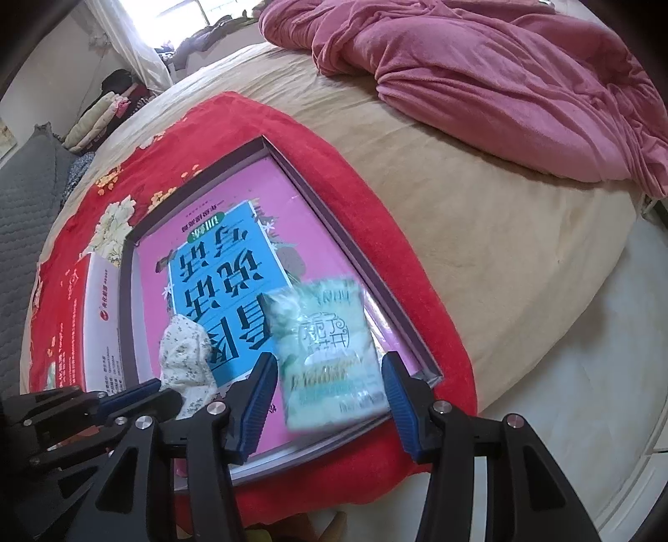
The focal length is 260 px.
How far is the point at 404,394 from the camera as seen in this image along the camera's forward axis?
0.085m

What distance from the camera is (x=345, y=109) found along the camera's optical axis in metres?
0.310

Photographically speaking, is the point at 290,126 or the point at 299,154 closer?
the point at 299,154

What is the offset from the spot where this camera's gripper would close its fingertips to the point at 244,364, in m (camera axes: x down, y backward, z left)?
(0.017, -0.048, 0.065)

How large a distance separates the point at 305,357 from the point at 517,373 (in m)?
0.178

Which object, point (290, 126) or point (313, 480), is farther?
point (290, 126)

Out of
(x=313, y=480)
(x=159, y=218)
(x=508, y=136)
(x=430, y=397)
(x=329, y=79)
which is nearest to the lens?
(x=430, y=397)

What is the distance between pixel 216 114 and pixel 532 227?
1.901 feet

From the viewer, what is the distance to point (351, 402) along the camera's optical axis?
0.108 meters

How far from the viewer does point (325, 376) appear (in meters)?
0.107

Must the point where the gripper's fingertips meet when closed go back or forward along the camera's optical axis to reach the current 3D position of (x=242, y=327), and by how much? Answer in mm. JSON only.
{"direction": "forward", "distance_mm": 60}

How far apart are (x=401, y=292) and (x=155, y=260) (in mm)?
273

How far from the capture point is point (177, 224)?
263 mm

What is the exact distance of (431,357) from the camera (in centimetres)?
12.3

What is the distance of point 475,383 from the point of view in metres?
0.155

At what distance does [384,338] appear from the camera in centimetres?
16.3

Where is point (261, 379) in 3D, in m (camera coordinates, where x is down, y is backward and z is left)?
(0.035, -0.096, 0.028)

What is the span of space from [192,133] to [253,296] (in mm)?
445

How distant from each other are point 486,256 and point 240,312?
0.203 m

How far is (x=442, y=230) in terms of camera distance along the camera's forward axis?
0.194 meters

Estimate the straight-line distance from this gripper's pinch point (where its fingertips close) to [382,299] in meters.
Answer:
0.055

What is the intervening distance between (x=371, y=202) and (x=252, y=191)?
134 mm

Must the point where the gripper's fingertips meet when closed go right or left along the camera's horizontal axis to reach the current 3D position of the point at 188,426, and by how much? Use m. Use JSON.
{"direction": "left", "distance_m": 0.050}

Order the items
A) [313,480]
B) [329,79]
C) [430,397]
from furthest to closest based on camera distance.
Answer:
[329,79], [313,480], [430,397]

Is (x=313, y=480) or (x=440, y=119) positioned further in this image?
(x=440, y=119)

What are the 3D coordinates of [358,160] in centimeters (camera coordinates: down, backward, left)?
(-13.8, -24.4, -2.9)

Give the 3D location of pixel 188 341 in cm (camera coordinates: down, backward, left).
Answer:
(3.3, -14.6, 9.2)
